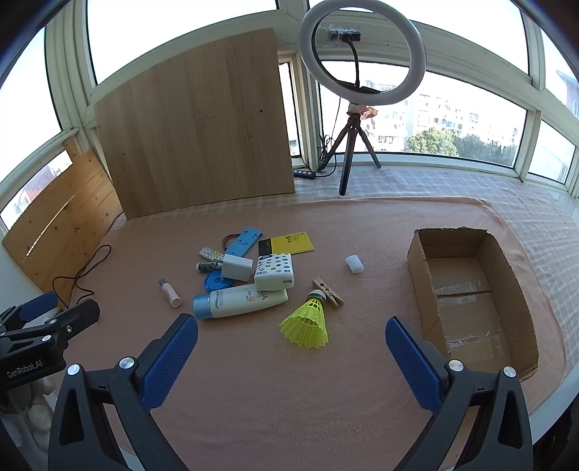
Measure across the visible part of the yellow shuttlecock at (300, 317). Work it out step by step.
Real size ≈ 4.9 cm
Opposite edges: (284, 318), (324, 317)
Size in pixels = √((324 - 284)² + (318 - 317)²) = 40 px
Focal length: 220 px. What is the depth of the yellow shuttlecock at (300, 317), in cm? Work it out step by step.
Distance from the camera = focal length · real size / size in pixels = 220 · 4.9 / 40 = 26.9 cm
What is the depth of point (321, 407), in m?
0.218
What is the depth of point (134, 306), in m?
0.349
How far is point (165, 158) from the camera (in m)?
0.469
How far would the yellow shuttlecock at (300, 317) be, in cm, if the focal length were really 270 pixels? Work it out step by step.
Distance from the camera = focal length · real size / size in pixels = 270 · 4.9 / 40 = 33.1 cm
